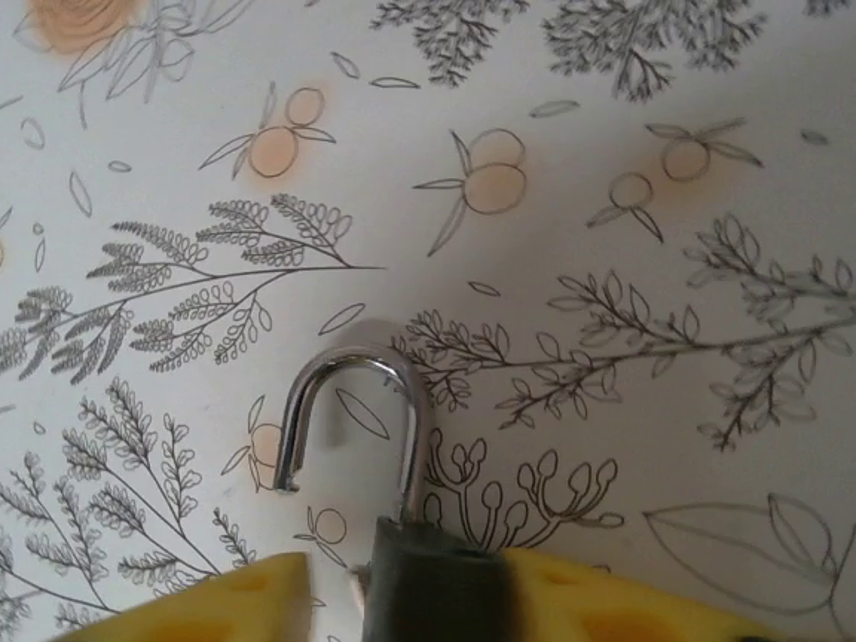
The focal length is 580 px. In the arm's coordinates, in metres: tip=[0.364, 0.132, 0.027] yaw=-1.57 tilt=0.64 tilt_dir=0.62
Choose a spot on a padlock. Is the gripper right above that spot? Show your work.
Padlock: pixel (439, 595)
Spot straight below the gripper: (405, 577)
Error right in the picture ≈ 0.007 m
Error up in the picture ≈ -0.001 m
Picture right, in the arm's axes = (cos(yaw), sin(yaw)) = (cos(-1.57), sin(-1.57)) = (0.001, -1.000)
Picture up, in the arm's axes = (-sin(yaw), cos(yaw)) = (1.000, 0.001)
Move = error right × picture right + error up × picture up = 0.007 × (0.001, -1.000) + (-0.001) × (1.000, 0.001) = (-0.001, -0.007) m
New position = tip + move = (0.364, 0.132) + (-0.001, -0.007) = (0.363, 0.125) m
Length of the move = √((-0.001)² + (-0.007)²) = 0.007 m
Lined up (within 0.02 m)? 0.007 < 0.02, so yes
